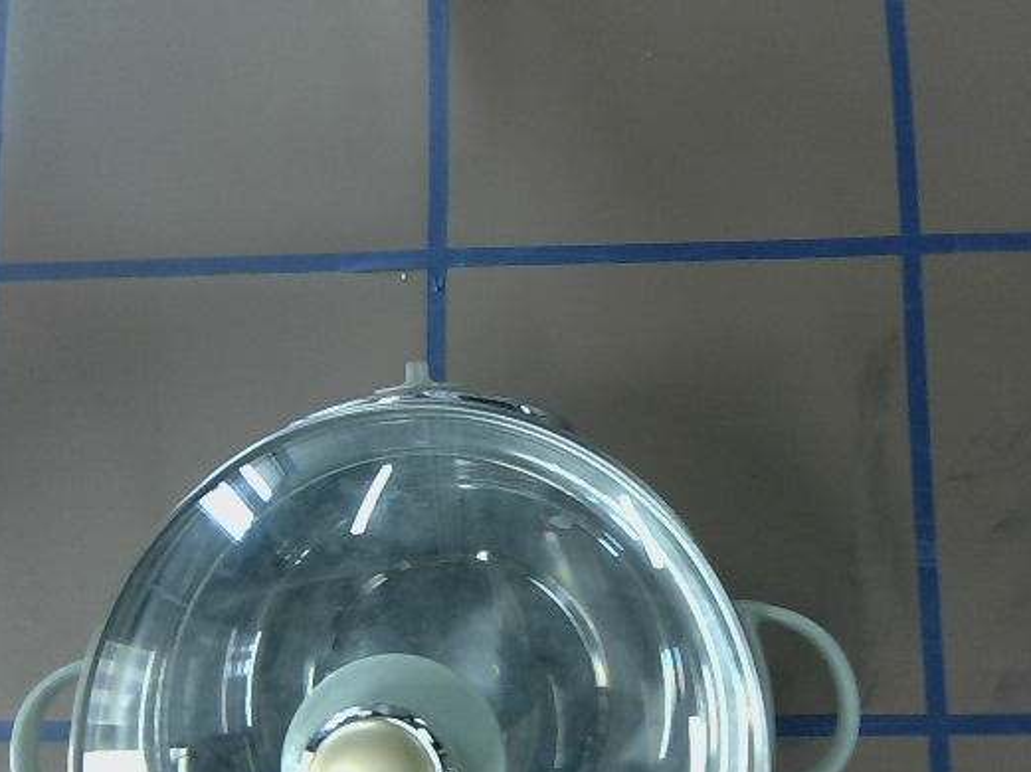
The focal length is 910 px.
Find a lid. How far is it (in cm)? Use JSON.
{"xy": [418, 608], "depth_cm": 40.2}
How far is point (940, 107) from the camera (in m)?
0.467
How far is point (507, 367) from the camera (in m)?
0.464
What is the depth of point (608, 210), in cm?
47.0
